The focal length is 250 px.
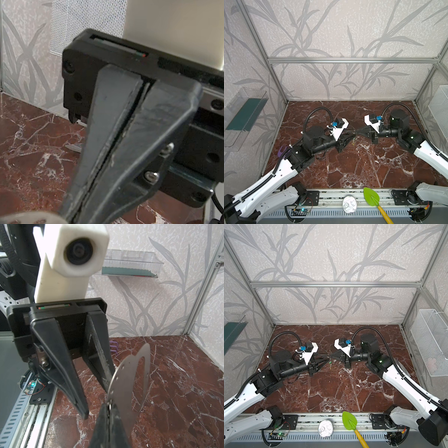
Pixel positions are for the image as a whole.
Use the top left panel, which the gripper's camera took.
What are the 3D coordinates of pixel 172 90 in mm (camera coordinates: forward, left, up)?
(120, -25, 8)

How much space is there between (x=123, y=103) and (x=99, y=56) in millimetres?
29

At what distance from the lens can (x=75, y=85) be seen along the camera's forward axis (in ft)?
0.504

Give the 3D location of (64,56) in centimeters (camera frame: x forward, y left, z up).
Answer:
(13.9, 2.7, 2.8)

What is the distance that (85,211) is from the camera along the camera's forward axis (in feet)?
0.306

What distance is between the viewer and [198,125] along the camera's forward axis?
0.457ft

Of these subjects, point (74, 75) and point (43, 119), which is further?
point (43, 119)

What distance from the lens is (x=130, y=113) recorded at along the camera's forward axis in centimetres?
12.0

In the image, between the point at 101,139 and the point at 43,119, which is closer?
the point at 101,139

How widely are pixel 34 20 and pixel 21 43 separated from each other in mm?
87

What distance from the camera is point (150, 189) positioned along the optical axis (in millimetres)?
143

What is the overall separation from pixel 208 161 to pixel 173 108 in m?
0.046

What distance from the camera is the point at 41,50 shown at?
0.798 meters

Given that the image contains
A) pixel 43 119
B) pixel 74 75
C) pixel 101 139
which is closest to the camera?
pixel 101 139

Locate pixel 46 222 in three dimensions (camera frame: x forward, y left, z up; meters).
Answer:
(0.087, 0.024, -0.037)

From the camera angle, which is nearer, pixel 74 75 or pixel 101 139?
pixel 101 139

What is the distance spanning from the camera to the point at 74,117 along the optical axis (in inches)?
7.11

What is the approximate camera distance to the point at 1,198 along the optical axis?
48.4cm

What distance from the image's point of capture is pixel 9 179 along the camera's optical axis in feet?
1.741

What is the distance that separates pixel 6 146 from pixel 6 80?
35.2 cm

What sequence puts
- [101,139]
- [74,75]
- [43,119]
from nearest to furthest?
[101,139]
[74,75]
[43,119]
